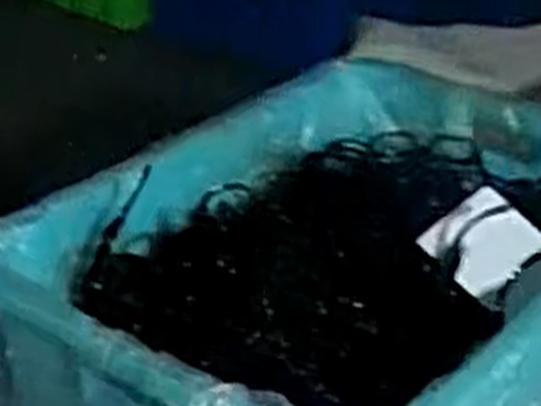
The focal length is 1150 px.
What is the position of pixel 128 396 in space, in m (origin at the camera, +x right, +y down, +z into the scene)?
(-0.115, 0.156, 0.919)

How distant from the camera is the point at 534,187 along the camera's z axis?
1.23 metres

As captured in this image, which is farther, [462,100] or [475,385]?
[462,100]

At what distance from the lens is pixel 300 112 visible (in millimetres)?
1213

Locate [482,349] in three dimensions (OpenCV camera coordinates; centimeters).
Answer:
(16.9, 11.7, 91.7)

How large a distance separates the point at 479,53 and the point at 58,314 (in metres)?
1.75

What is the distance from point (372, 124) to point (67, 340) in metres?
0.48

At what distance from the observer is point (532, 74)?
8.393 feet

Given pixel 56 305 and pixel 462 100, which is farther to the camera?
pixel 462 100

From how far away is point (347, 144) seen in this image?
1.27m

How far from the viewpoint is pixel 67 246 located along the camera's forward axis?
3.511 feet

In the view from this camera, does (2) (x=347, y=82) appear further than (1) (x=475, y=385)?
Yes

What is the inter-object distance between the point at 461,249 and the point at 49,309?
38.5cm

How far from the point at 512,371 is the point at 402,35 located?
1.74m

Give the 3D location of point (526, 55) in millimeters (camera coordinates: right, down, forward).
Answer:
(546, -313, 2500)

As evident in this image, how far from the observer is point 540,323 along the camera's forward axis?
0.96 m

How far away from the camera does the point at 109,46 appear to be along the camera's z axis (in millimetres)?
2280

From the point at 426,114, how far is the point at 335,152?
0.349 ft

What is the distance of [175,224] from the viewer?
45.05 inches

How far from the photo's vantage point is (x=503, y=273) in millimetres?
1043

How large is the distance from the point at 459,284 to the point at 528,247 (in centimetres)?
7.5
